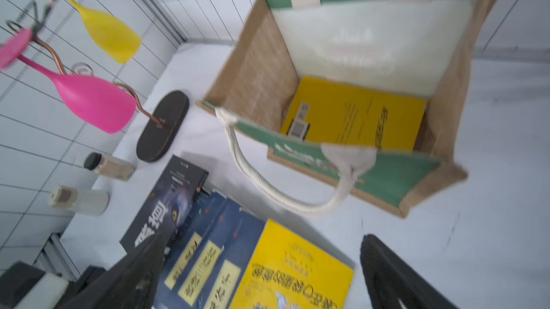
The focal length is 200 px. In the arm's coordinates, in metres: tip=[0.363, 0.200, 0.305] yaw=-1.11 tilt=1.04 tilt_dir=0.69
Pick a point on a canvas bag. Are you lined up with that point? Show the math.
Canvas bag: pixel (268, 86)
Spot straight below the gripper: (323, 255)
Error right in the image ≈ -0.045 m
Error up in the image ≈ 0.226 m
Image right, in the arm's axes = (cos(yaw), sin(yaw)) = (cos(-1.11), sin(-1.11)) = (0.445, -0.896)
Image up, in the arm's axes = (-sin(yaw), cos(yaw)) = (0.896, 0.445)
Move = error right × image right + error up × image up = -0.045 × (0.445, -0.896) + 0.226 × (0.896, 0.445) = (0.182, 0.141) m
Target = tip + move = (0.363, 0.200) + (0.182, 0.141) = (0.545, 0.341) m
Length of the move = √(0.182² + 0.141²) = 0.230 m
Lined up (within 0.02 m)? 0.230 ≥ 0.02, so no
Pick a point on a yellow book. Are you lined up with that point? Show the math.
Yellow book: pixel (337, 112)
Spot straight below the gripper: (323, 255)
Error right in the image ≈ 0.056 m
Error up in the image ≈ 0.208 m
Image right, in the arm's axes = (cos(yaw), sin(yaw)) = (cos(-1.11), sin(-1.11)) = (0.445, -0.896)
Image up, in the arm's axes = (-sin(yaw), cos(yaw)) = (0.896, 0.445)
Move = error right × image right + error up × image up = 0.056 × (0.445, -0.896) + 0.208 × (0.896, 0.445) = (0.211, 0.042) m
Target = tip + move = (0.363, 0.200) + (0.211, 0.042) = (0.574, 0.242) m
Length of the move = √(0.211² + 0.042²) = 0.215 m
Lined up (within 0.02 m)? 0.215 ≥ 0.02, so no
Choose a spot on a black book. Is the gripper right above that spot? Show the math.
Black book: pixel (164, 212)
Spot straight below the gripper: (323, 255)
Error right in the image ≈ -0.316 m
Error up in the image ≈ 0.072 m
Image right, in the arm's axes = (cos(yaw), sin(yaw)) = (cos(-1.11), sin(-1.11)) = (0.445, -0.896)
Image up, in the arm's axes = (-sin(yaw), cos(yaw)) = (0.896, 0.445)
Move = error right × image right + error up × image up = -0.316 × (0.445, -0.896) + 0.072 × (0.896, 0.445) = (-0.076, 0.315) m
Target = tip + move = (0.363, 0.200) + (-0.076, 0.315) = (0.287, 0.515) m
Length of the move = √((-0.076)² + 0.315²) = 0.324 m
Lined up (within 0.02 m)? 0.324 ≥ 0.02, so no
